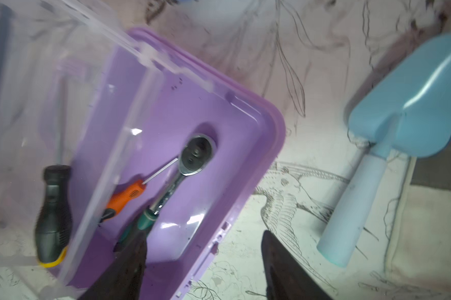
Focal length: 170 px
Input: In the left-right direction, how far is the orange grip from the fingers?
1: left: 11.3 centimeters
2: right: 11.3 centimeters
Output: 1
